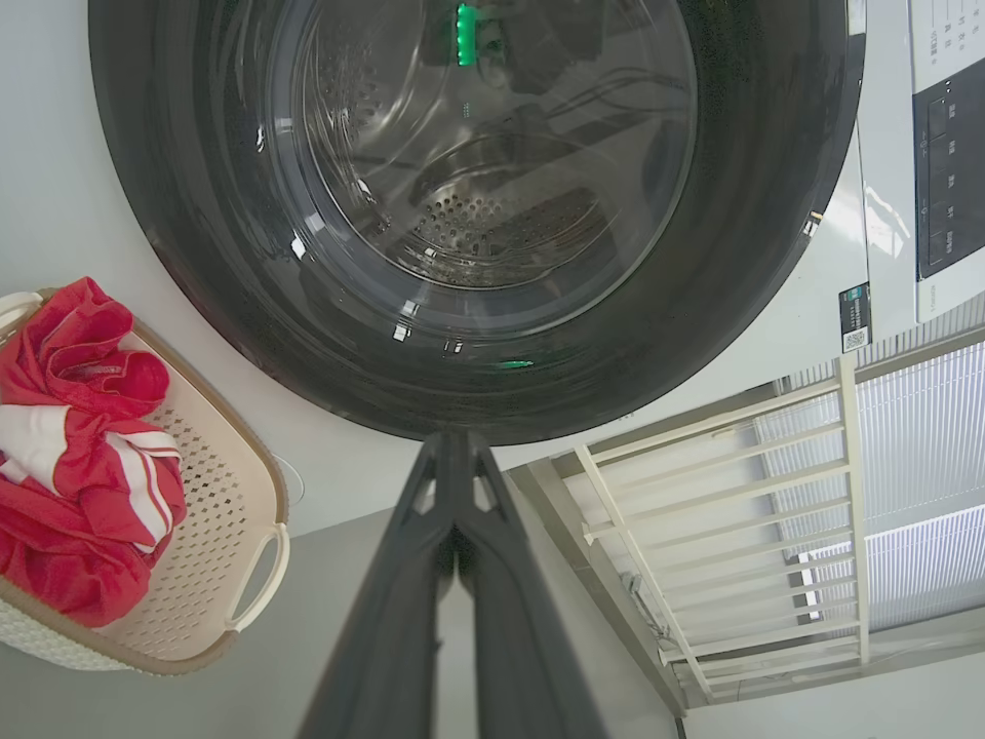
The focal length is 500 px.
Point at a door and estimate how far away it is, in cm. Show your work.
Position in the image: (224, 258)
Edge pixels: (139, 222), (817, 222)
Size in pixels = 817 - 139 = 678 px
Physical size ~ 50.1 cm
Distance = focal length * physical size / size in pixels = 500 * 50.1 / 678 = 36.9 cm
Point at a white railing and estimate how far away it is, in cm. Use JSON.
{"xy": [736, 494], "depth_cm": 178.8}
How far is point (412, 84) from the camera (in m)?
0.342
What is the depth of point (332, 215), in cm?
39.9
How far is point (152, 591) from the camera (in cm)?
47.3
